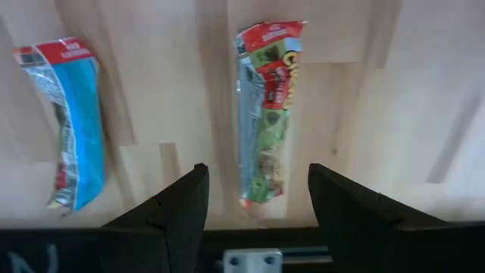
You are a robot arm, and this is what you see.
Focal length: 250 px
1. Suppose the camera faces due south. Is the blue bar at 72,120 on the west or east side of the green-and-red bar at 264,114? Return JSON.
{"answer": "east"}
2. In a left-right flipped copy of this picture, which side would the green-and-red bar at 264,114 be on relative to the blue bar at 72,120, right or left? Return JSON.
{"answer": "left"}
